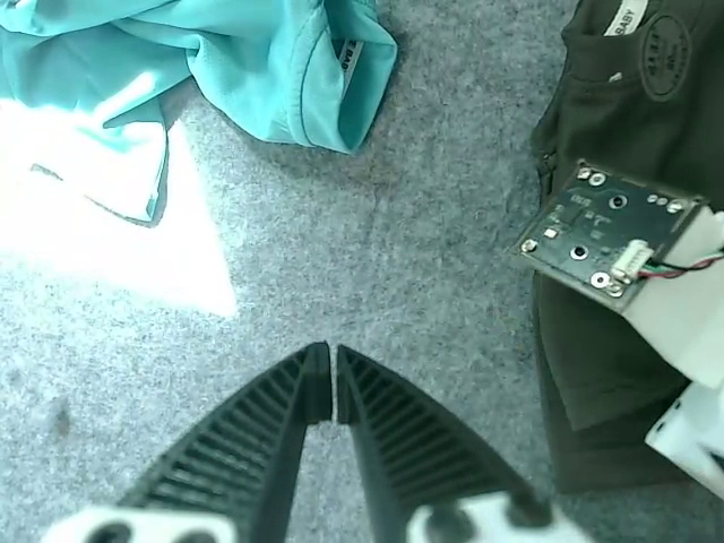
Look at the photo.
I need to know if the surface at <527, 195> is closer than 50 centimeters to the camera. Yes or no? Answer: Yes.
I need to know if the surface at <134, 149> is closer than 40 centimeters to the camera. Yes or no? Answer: Yes.
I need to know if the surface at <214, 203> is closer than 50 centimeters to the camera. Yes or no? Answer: Yes.
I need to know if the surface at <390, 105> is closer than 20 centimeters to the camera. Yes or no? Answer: No.
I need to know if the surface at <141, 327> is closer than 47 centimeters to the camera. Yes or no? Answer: Yes.
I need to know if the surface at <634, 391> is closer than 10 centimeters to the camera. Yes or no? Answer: No.
